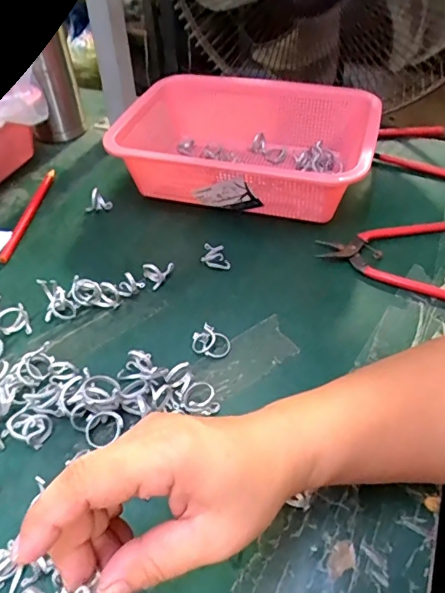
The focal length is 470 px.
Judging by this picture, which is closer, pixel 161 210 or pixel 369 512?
pixel 369 512

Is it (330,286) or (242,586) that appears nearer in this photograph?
(242,586)

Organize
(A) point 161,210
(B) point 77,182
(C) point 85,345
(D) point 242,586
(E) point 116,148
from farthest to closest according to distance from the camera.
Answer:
(B) point 77,182
(A) point 161,210
(E) point 116,148
(C) point 85,345
(D) point 242,586

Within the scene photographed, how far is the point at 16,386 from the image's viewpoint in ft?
1.154

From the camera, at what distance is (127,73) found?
0.583m

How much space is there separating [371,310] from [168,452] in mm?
262

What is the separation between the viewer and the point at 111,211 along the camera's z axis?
0.519 metres

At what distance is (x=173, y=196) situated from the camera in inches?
19.81

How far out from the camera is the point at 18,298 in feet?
1.400

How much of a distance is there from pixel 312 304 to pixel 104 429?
7.80 inches

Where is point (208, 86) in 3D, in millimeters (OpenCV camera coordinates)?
(-17, -248, 560)

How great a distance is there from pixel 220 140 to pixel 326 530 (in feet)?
1.484

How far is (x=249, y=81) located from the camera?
21.89 inches

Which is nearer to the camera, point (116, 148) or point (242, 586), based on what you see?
point (242, 586)

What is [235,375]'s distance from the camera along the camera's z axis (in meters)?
0.364

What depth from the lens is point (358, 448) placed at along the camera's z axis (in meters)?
0.243

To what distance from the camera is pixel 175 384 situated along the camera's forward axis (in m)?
0.355

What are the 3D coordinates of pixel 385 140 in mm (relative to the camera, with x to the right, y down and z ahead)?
(200, -193, 584)

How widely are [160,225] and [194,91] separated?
18.7 cm

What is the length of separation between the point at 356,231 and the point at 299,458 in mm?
305

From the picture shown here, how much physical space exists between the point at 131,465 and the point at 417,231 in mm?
377

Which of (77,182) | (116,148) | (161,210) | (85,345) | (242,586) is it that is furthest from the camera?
(77,182)

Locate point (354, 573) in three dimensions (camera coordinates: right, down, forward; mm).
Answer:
(75, 156, 267)
